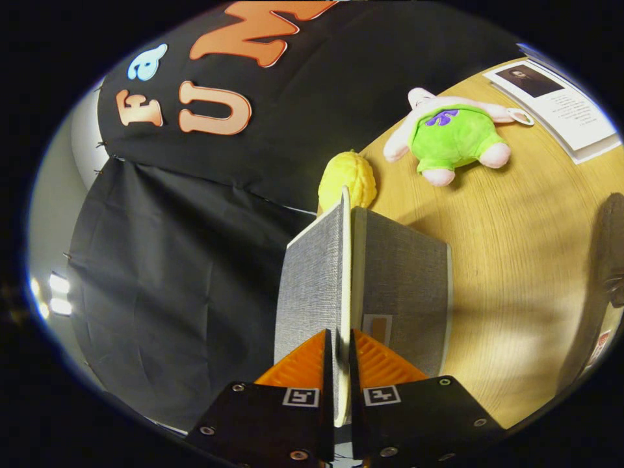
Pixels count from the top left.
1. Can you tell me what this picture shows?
A gripper with orange fingers is at a grey fabric-like object on a wooden table, with a plush toy, a bumpy yellow object and a book nearby, and black sheeting with letters on it behind.
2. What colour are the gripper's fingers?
Orange
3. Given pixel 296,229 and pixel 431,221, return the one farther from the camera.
Pixel 296,229.
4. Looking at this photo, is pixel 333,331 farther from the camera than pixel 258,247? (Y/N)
N.
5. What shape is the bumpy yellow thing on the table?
Roundish, like an oval
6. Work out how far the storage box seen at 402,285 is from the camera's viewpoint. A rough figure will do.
~19 centimeters.
